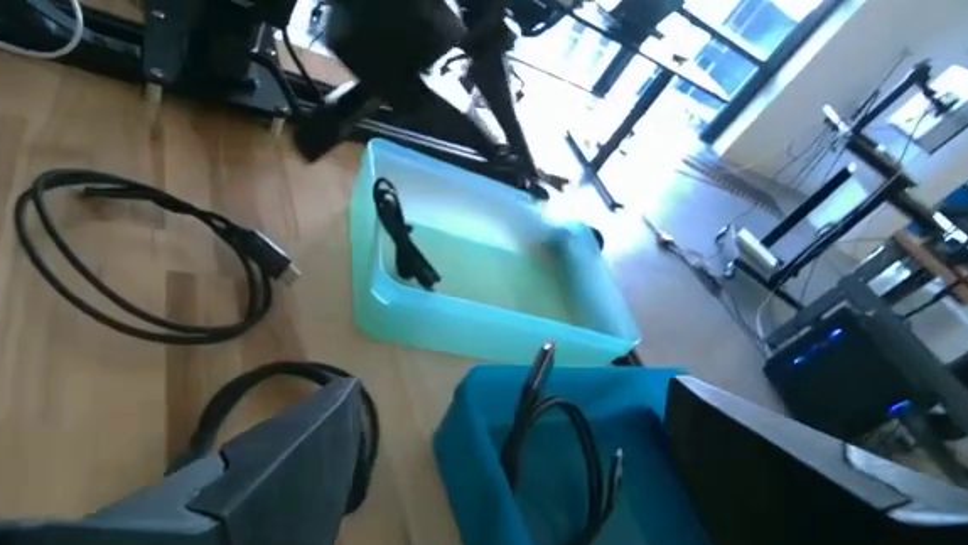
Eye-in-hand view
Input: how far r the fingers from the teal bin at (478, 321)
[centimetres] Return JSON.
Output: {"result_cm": 32.4}
